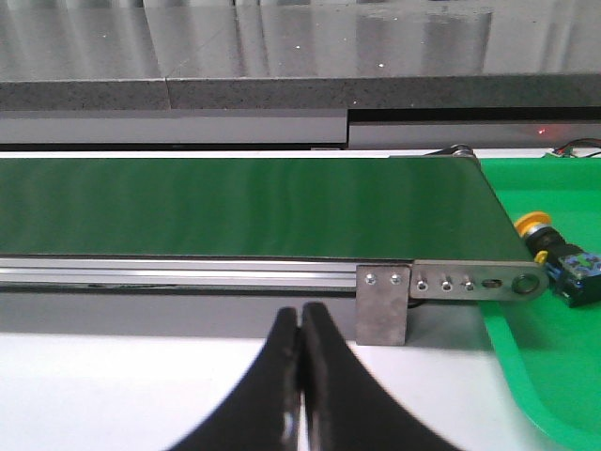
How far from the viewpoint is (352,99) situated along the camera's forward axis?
0.56 meters

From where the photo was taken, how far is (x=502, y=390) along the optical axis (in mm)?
288

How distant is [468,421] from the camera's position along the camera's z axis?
0.27m

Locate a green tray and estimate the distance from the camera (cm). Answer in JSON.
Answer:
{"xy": [545, 377], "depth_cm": 29.2}

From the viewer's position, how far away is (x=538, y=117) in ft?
1.90

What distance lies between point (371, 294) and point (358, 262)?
2.4cm

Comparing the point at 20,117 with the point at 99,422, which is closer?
the point at 99,422

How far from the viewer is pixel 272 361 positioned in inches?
3.37

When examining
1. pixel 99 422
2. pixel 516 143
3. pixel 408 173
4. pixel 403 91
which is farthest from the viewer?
pixel 516 143

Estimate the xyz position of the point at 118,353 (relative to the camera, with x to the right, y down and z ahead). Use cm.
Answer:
(-12.4, 9.7, 32.4)

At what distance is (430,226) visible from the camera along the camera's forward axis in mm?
318

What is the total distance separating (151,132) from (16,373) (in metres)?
0.37

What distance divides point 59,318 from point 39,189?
0.356ft

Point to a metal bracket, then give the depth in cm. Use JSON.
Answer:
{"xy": [384, 303], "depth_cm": 30.2}

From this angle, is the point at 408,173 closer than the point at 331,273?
No

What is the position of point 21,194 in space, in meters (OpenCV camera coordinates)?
(-0.224, -0.017, 0.378)

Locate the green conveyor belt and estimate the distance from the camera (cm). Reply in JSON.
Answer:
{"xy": [245, 208], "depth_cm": 34.9}

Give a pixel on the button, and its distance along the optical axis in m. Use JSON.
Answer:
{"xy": [561, 256], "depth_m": 0.346}

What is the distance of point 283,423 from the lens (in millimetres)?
67

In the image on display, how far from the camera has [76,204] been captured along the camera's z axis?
1.188 feet

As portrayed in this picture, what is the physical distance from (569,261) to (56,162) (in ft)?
1.44
